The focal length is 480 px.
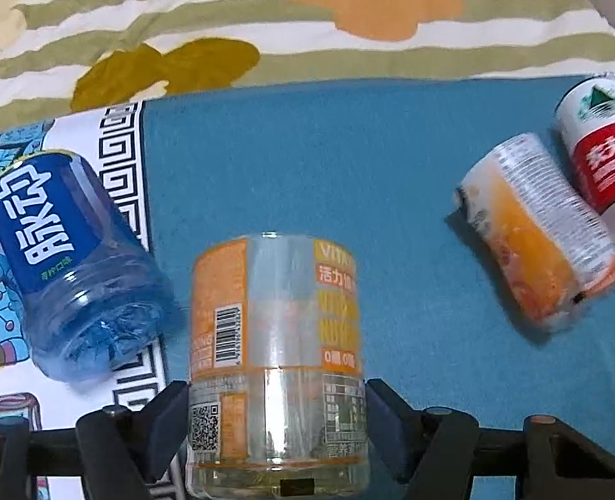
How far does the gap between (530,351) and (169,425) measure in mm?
184

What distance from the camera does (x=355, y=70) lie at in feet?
1.857

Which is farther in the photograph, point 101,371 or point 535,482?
point 101,371

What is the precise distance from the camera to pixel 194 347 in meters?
0.135

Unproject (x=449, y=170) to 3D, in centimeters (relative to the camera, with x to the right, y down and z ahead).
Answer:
(8.3, -4.7, 26.8)

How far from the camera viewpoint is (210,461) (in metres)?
0.116

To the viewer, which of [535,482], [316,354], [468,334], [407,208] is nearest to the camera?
[535,482]

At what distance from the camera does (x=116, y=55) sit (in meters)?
0.556

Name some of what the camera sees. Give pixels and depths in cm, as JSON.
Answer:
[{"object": "teal mat", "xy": [352, 173], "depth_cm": 25.9}, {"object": "orange label", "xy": [219, 298], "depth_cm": 13.4}, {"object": "blue cup", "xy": [72, 256], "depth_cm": 15.7}]

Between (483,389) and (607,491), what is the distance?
0.154m

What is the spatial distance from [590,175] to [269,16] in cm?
50.2

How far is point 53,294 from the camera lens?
0.494ft

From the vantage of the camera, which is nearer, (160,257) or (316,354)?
(316,354)

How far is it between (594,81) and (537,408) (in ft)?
0.658

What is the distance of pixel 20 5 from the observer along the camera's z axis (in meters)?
0.612

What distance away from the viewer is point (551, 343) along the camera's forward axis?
223 mm

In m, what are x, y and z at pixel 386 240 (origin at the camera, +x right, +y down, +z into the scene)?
(0.040, -0.005, 0.241)

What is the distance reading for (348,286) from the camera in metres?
0.144
